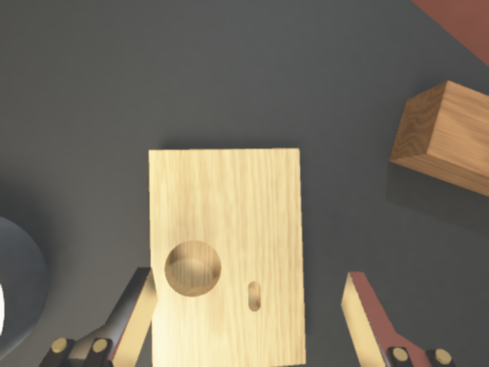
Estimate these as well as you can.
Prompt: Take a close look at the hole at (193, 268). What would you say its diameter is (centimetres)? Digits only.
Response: 3.7

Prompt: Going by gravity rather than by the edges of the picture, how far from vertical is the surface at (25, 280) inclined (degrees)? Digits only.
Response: 2

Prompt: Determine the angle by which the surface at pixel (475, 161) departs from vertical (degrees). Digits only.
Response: 90

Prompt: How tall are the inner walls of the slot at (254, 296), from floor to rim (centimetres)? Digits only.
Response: 0.8

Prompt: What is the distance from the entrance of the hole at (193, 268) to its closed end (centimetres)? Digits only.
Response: 2.0

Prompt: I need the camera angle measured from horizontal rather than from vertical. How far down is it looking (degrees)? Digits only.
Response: 84

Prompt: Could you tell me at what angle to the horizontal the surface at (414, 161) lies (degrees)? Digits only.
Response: 89

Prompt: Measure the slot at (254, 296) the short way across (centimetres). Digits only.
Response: 0.8

